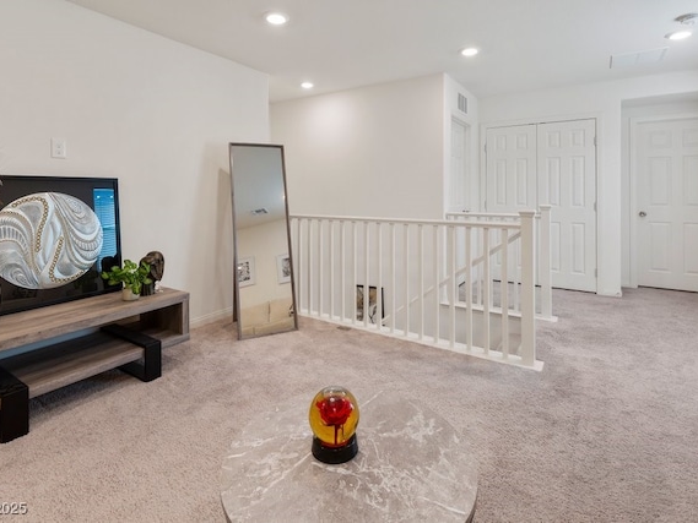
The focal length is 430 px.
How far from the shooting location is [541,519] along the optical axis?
144 centimetres

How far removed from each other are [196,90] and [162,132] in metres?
0.51

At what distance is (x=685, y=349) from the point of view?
3012 mm

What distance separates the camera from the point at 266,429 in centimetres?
132

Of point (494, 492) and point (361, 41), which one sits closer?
point (494, 492)

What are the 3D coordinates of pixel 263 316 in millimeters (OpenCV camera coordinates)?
(-687, 442, 3425)

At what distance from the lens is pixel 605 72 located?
4270mm

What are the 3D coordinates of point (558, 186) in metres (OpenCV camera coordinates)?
(2.45, -0.87, 4.98)

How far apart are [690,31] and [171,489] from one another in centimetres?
443

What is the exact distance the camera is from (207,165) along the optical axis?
3.53 metres

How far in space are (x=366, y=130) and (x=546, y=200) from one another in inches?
91.0

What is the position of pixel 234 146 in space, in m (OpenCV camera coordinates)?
(-0.91, -0.92, 3.43)

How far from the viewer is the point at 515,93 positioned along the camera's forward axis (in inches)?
199

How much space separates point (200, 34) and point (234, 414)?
2660mm

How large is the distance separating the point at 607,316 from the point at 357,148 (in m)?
2.97

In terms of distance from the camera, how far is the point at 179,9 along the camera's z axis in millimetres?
2701

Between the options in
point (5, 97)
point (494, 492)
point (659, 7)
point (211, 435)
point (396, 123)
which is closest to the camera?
point (494, 492)

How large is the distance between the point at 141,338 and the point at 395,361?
1.59 meters

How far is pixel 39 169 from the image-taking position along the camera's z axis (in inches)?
98.7

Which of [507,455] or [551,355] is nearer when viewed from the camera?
[507,455]

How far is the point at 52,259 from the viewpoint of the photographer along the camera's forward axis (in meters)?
2.46

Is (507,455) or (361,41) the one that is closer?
(507,455)

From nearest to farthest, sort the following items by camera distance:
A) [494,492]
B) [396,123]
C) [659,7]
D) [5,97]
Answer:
[494,492] → [5,97] → [659,7] → [396,123]
